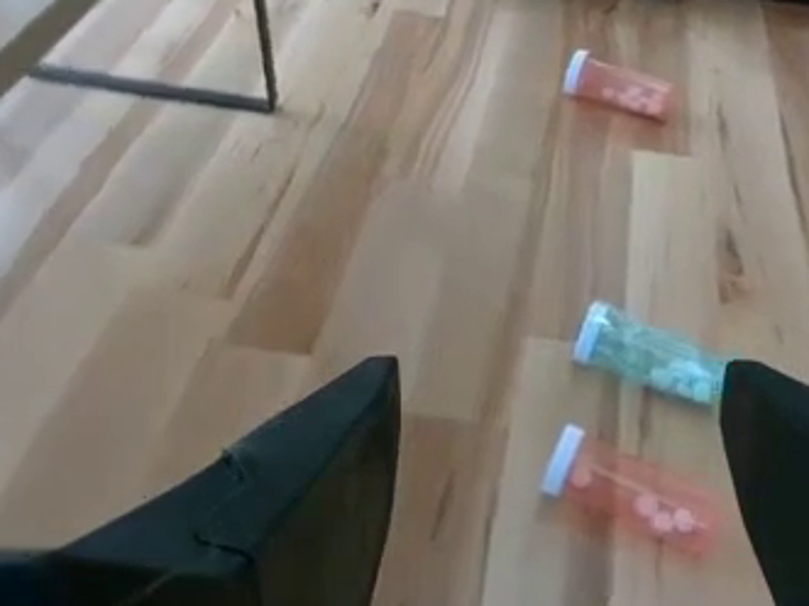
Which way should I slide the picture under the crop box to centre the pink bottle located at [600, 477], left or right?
Left
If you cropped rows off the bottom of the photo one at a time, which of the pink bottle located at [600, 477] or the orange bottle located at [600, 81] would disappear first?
The pink bottle
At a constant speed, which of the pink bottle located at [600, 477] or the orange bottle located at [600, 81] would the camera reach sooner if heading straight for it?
The pink bottle
